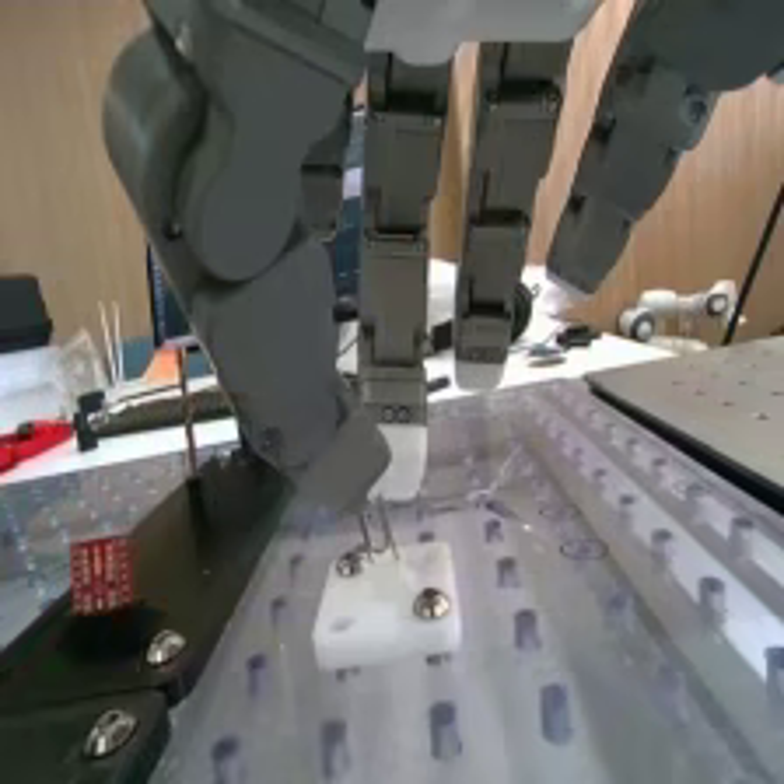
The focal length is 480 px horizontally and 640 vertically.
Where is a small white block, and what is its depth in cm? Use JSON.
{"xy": [369, 617], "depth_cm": 13.1}
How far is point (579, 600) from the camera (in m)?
0.134
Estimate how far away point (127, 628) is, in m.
0.146
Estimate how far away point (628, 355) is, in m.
0.684
